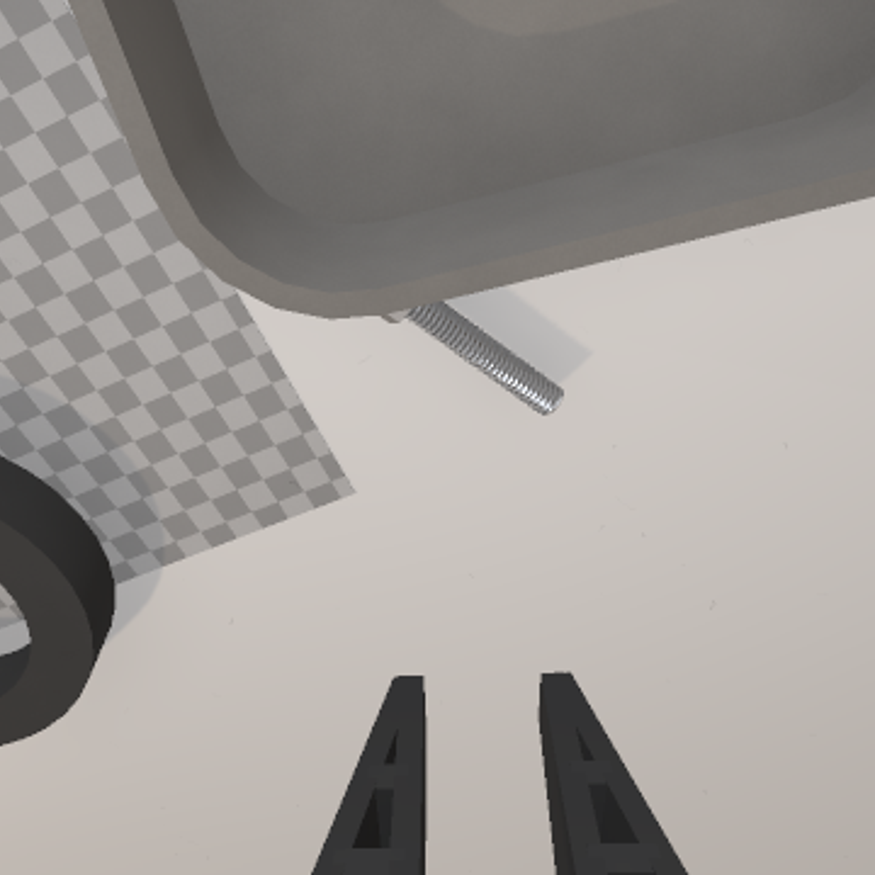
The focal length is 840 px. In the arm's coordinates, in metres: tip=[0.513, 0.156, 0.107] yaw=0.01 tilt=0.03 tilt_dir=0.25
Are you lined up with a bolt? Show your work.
Bolt: pixel (484, 353)
Spot straight below the gripper: (442, 292)
Offset right in the image ≈ 0.011 m
Offset up in the image ≈ -0.014 m
Image right, in the arm's axes = (cos(yaw), sin(yaw)) = (cos(0.01), sin(0.01)) = (1.000, 0.010)
Image up, in the arm's axes = (-sin(yaw), cos(yaw)) = (-0.010, 1.000)
Move = offset right × image right + offset up × image up = 0.011 × (1.000, 0.010) + (-0.014) × (-0.010, 1.000) = (0.011, -0.014) m
New position = tip + move = (0.513, 0.156) + (0.011, -0.014) = (0.524, 0.142) m
Distance to move = √(0.011² + (-0.014)²) = 0.018 m
Lined up (within 0.02 m)? 0.018 < 0.02, so yes
